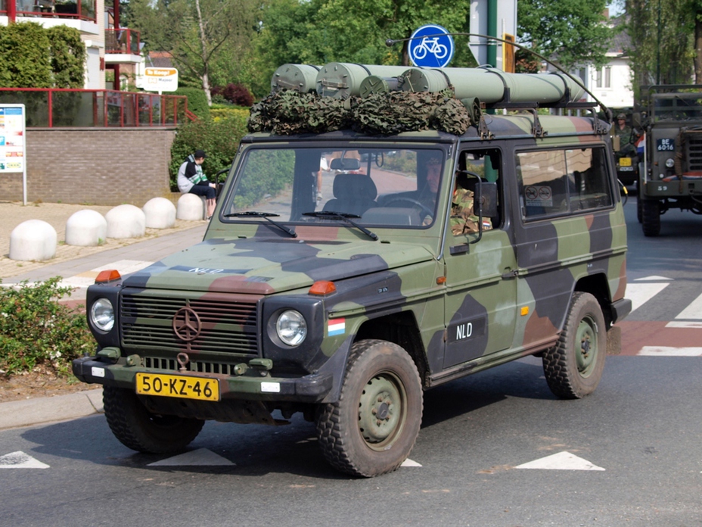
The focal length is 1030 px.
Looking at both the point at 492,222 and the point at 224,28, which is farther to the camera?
the point at 224,28

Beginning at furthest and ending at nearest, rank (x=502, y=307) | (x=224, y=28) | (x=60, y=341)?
(x=224, y=28), (x=60, y=341), (x=502, y=307)

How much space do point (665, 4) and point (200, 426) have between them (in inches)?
1493

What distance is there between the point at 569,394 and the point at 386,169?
2483mm

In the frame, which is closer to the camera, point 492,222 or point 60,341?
point 492,222

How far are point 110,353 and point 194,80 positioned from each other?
220ft

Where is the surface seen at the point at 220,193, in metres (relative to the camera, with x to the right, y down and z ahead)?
(-0.92, -0.49, 7.25)

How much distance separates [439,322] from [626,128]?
22.8 meters

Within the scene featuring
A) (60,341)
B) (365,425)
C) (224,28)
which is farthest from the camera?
(224,28)

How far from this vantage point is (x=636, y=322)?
38.3ft

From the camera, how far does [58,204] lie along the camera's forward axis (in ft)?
80.3

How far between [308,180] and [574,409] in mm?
2720

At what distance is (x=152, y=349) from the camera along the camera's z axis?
5.86m

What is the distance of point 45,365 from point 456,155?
4.06 metres

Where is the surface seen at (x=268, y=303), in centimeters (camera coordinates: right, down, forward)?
(-44, 21, 547)

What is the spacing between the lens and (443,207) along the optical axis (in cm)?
654

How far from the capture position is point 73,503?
5.57 m

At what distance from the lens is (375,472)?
5.89 m

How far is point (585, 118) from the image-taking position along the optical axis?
855 cm

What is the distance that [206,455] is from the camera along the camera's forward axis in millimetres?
6617

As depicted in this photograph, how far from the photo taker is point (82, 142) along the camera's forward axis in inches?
969

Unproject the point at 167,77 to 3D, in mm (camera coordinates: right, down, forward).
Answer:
(-7441, -7533, 41719)

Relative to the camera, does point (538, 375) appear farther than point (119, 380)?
Yes
